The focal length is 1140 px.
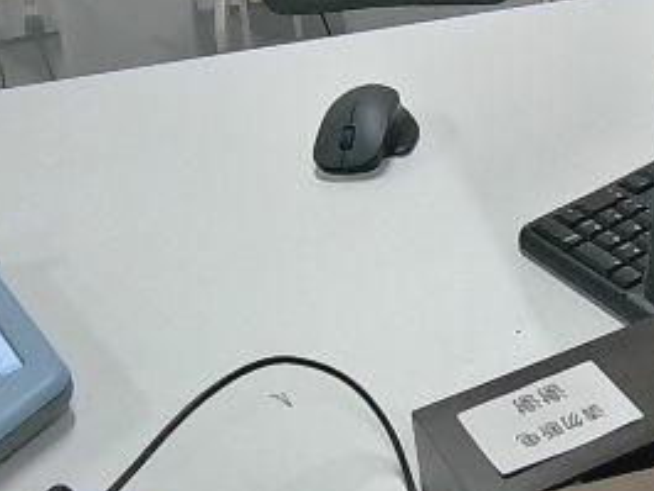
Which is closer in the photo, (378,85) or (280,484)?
(280,484)

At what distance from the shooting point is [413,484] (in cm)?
61.5

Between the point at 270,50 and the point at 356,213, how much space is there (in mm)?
287

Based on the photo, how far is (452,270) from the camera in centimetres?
77.4

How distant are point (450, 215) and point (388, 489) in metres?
0.263

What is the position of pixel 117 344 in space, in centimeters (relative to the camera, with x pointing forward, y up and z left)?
(76.0, -6.4, 13.3)

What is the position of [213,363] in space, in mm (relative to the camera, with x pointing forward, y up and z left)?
(730, -74, 70)

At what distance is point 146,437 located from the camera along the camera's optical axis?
2.247 ft

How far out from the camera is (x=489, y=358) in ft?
2.278

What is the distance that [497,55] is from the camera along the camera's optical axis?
1014 mm

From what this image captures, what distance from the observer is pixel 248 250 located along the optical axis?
2.714 ft

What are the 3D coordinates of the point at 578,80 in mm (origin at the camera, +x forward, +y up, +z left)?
(963, 142, -214)

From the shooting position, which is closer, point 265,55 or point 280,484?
point 280,484

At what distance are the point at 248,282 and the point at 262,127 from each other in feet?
0.692

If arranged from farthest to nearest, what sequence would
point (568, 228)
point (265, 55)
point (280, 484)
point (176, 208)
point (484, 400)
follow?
point (265, 55) → point (176, 208) → point (568, 228) → point (280, 484) → point (484, 400)

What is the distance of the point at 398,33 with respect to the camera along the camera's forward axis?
1.071 m

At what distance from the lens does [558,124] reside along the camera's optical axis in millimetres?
907

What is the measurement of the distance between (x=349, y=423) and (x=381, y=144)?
0.918ft

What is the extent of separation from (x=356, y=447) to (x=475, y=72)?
1.470 feet

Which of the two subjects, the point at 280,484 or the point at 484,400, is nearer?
the point at 484,400

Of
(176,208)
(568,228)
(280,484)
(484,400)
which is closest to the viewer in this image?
(484,400)

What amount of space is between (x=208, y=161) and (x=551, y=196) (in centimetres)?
27.9

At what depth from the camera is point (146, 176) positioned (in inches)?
36.52
